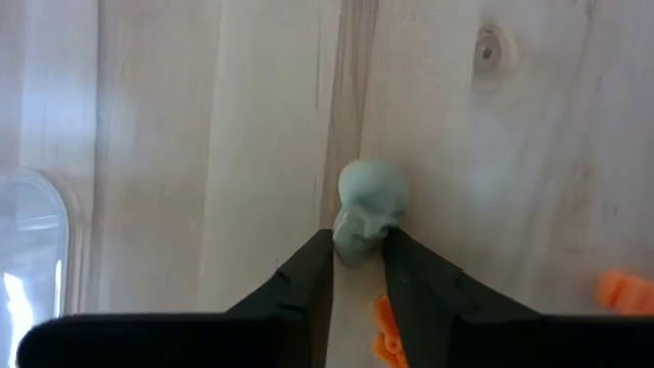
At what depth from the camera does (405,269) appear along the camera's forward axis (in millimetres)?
84

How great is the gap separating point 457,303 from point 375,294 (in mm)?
52

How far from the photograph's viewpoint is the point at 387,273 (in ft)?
0.329

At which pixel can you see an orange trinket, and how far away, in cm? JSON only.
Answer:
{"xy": [383, 332], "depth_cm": 10.9}

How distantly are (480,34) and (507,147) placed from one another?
0.118ft

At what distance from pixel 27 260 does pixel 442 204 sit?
6.71 inches

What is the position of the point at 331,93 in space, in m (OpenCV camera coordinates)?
(0.001, -0.031, 0.111)

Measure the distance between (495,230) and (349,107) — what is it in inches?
2.38

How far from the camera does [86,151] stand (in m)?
0.132

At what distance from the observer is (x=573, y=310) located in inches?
3.90

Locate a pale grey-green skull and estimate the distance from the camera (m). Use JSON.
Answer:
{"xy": [365, 204], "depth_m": 0.101}

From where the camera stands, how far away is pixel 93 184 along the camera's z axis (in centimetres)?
13.2

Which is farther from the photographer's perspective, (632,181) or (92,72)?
(92,72)

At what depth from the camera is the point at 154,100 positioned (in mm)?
125

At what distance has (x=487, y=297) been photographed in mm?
64

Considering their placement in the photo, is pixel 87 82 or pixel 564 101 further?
pixel 87 82

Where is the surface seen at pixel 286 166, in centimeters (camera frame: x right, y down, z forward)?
(-1.5, -0.7, 11.6)

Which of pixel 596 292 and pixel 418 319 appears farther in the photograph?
pixel 596 292

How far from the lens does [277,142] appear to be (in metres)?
0.116
